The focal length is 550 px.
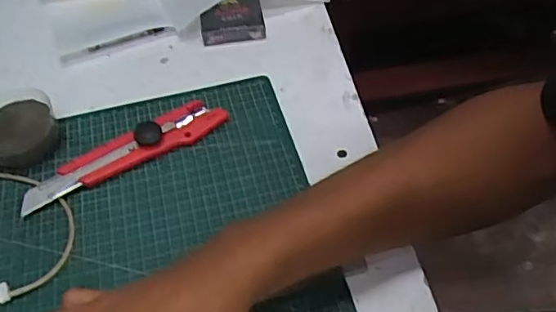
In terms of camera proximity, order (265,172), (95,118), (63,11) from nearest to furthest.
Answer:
1. (265,172)
2. (95,118)
3. (63,11)

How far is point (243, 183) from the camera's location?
1.389 ft

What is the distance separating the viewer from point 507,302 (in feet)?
3.620

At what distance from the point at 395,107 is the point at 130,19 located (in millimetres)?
878

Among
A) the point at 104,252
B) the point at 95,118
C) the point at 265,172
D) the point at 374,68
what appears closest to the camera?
the point at 104,252

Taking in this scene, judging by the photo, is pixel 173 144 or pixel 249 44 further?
pixel 249 44

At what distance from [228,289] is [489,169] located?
0.590ft

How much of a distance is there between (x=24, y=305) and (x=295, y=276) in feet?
0.624

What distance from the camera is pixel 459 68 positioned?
3.337 feet

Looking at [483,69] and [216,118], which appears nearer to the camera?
[216,118]

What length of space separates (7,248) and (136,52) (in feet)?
0.739

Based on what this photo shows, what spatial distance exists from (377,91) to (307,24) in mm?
521

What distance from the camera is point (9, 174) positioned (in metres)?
0.441

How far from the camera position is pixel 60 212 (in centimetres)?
41.3

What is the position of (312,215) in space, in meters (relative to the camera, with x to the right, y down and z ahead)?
(0.020, 0.033, 0.308)

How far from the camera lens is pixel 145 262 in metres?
0.383

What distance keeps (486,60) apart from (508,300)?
1.590 feet

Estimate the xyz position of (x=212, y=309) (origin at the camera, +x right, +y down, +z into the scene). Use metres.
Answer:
(-0.033, 0.079, 0.282)

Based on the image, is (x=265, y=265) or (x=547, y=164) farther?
(x=547, y=164)

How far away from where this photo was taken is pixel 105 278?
0.378 metres

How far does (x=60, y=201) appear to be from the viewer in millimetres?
419

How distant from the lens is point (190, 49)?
53.2 centimetres

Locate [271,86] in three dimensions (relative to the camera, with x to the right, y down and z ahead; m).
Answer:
(-0.006, -0.063, 0.490)
